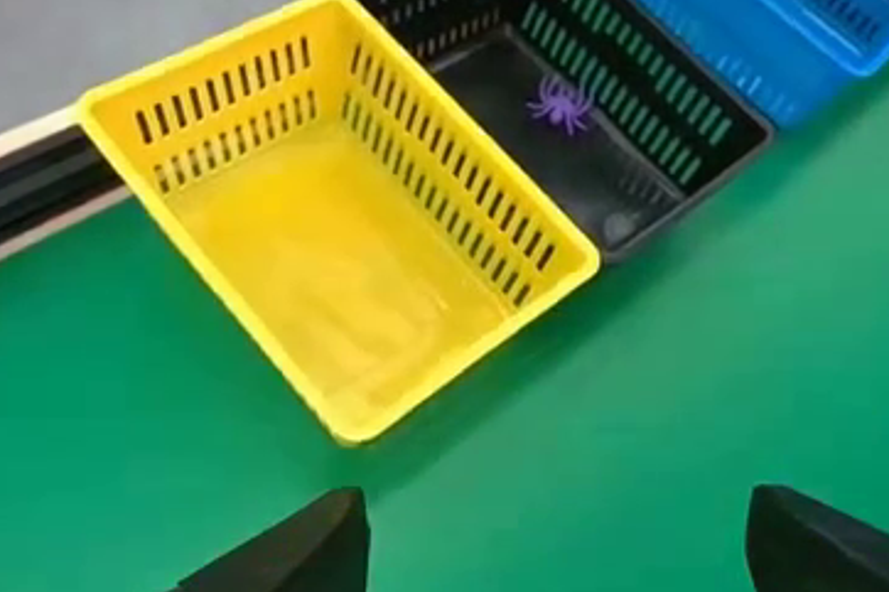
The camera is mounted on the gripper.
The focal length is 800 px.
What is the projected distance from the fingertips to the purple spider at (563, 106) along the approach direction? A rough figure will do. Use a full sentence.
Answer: Along the gripper's pointing direction, the purple spider at (563, 106) lies ahead of the fingertips by 30 centimetres.
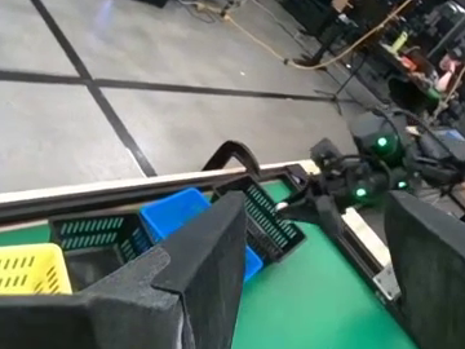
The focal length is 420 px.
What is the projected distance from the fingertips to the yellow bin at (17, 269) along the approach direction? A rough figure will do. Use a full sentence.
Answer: Along the gripper's pointing direction, the yellow bin at (17, 269) lies ahead of the fingertips by 24 centimetres.
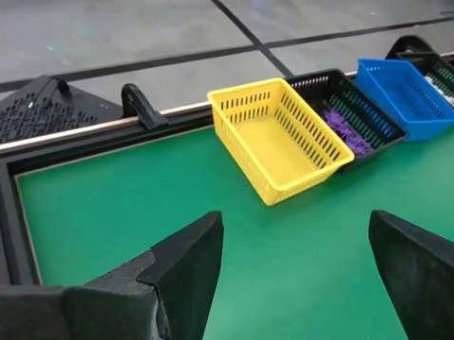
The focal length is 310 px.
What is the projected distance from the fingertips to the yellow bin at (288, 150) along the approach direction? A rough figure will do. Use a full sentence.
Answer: Along the gripper's pointing direction, the yellow bin at (288, 150) lies ahead of the fingertips by 28 centimetres.
